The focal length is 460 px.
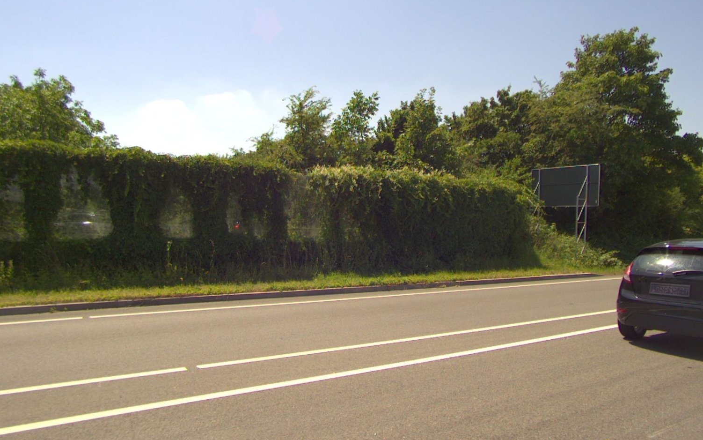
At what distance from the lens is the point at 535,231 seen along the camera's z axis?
22603 millimetres

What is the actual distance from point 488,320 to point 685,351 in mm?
2606

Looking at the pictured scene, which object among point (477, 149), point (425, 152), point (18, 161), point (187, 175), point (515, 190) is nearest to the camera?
point (18, 161)

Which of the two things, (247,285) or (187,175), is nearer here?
(247,285)

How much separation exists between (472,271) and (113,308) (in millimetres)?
10019

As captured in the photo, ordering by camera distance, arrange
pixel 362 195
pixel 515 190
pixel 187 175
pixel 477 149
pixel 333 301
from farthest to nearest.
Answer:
1. pixel 477 149
2. pixel 515 190
3. pixel 362 195
4. pixel 187 175
5. pixel 333 301

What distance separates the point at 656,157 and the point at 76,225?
27462 millimetres

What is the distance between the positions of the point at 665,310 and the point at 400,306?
4551 mm

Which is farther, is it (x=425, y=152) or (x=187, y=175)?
(x=425, y=152)

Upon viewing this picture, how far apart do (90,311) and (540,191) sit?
68.7ft

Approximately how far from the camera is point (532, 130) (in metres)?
27.4

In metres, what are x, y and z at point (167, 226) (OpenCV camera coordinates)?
(-4.93, 0.16, 12.04)

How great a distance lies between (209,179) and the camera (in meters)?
12.1

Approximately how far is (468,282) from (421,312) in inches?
196

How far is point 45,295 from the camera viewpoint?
25.3 ft

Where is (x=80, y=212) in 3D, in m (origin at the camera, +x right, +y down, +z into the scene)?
(-6.66, -0.18, 10.86)

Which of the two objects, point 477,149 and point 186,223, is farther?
point 477,149

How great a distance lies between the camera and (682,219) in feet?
107

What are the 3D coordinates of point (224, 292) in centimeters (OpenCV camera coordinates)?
(-264, 144, 937)

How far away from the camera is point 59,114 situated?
24733 millimetres

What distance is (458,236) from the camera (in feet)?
56.8

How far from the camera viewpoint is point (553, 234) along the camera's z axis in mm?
23254

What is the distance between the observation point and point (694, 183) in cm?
3976
